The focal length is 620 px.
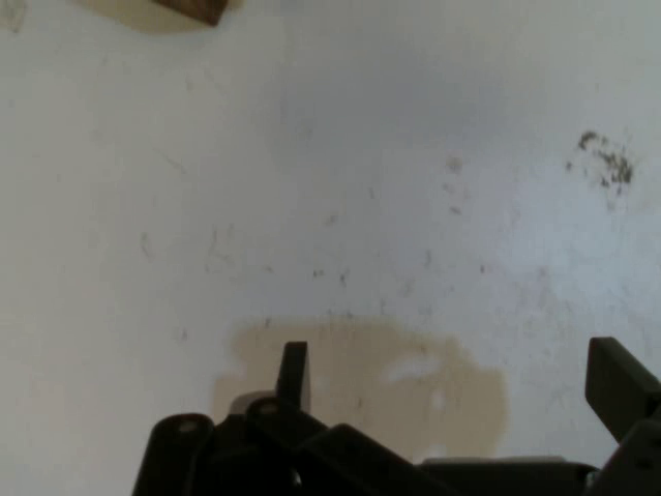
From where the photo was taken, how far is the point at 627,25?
0.350 metres

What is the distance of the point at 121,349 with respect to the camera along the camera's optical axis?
1.292 feet

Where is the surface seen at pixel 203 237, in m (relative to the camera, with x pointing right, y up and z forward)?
(-0.079, 0.006, 0.387)

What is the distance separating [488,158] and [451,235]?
0.049 metres

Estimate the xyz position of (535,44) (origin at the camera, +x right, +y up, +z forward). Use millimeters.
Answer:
(116, 116, 358)

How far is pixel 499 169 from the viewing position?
35.8 centimetres

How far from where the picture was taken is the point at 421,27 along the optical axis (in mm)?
369

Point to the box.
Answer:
(192, 9)

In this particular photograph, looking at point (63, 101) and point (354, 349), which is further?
point (63, 101)

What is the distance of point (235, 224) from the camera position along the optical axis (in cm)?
38.4

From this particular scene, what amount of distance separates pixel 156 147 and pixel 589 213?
26.0 cm

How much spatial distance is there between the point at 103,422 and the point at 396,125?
257mm

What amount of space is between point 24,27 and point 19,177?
0.325ft

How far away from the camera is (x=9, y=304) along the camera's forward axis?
0.408 meters

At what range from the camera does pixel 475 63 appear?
36.3cm

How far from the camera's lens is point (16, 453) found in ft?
1.326
